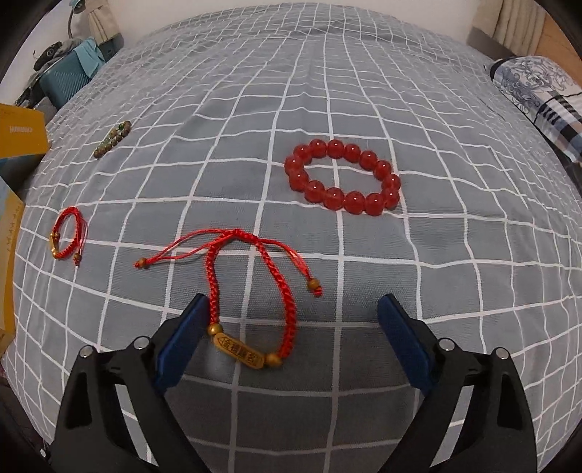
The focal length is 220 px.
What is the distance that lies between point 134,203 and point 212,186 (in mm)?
67

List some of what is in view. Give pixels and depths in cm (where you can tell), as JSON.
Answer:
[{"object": "brown-green bead bracelet", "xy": [112, 140]}, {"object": "patterned pillow", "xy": [538, 102]}, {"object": "gold tag", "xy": [239, 350], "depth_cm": 9.6}, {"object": "red bead bracelet", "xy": [342, 178]}]

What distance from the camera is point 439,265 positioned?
0.401 feet

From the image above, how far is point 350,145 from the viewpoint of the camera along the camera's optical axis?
16.1 cm

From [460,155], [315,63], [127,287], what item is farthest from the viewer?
[315,63]

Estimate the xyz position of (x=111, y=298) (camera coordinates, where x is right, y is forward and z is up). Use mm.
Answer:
(-123, 106, -40)

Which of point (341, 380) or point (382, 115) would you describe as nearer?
point (341, 380)

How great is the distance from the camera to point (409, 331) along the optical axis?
0.075 metres

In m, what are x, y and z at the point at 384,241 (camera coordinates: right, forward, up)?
(0.053, 0.130, -0.003)

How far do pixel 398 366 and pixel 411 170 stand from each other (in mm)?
138

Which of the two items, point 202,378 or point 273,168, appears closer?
point 202,378

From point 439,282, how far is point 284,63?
37.9 cm

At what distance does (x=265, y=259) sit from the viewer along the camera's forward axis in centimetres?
11.9

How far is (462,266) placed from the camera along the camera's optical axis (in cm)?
12.0

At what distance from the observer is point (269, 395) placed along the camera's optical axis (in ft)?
0.292

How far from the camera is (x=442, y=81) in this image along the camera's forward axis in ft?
1.012

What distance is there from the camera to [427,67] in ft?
1.153

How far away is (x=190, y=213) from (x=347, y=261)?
0.336 ft
